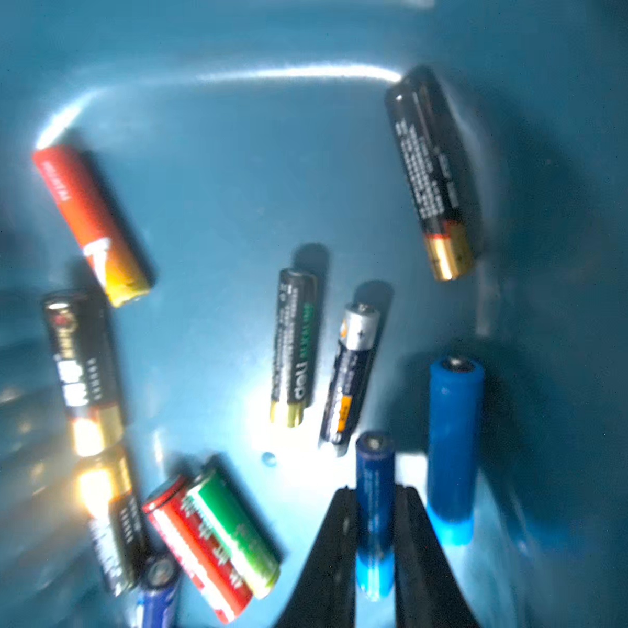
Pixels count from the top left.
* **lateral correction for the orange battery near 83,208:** left
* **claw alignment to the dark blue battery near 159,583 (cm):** 7.2 to the left; 5.0 down
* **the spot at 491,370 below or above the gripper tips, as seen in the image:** above
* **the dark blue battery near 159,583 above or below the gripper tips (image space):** below
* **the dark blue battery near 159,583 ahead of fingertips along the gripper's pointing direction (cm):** 0.9
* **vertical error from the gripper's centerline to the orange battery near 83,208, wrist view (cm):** 6.8 up
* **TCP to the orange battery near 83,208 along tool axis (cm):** 3.2
